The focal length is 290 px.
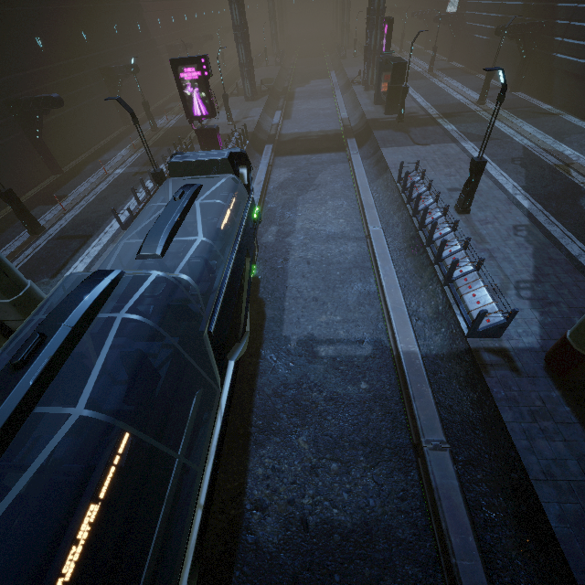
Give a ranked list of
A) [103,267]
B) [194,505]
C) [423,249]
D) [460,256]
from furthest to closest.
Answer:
[103,267] → [423,249] → [460,256] → [194,505]

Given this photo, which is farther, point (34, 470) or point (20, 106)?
point (20, 106)

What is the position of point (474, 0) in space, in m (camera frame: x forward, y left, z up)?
(35.16, -21.92, 35.10)

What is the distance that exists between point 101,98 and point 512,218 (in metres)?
35.0

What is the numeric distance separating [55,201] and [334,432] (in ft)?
72.3

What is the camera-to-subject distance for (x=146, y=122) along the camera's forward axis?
102 ft

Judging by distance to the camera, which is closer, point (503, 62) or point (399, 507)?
point (399, 507)

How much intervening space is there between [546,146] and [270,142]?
19.2 metres

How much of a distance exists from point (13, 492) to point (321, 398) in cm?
760

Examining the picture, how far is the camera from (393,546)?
675 centimetres

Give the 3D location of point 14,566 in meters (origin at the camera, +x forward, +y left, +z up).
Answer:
(3.78, 3.60, -3.54)

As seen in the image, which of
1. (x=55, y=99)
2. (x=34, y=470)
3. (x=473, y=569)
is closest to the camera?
(x=34, y=470)

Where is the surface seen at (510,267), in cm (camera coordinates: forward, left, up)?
(1126, -839, 97)

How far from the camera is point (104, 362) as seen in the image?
5805mm

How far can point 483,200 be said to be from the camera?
14750mm

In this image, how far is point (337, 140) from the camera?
25609mm

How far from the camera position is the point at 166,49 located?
1585 inches

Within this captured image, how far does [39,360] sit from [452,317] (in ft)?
35.2

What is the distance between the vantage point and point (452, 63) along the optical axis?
3925 centimetres

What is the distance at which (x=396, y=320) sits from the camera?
1039 cm

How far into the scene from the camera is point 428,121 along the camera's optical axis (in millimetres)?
23875

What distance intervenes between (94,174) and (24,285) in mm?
19131

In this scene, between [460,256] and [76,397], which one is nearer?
[76,397]
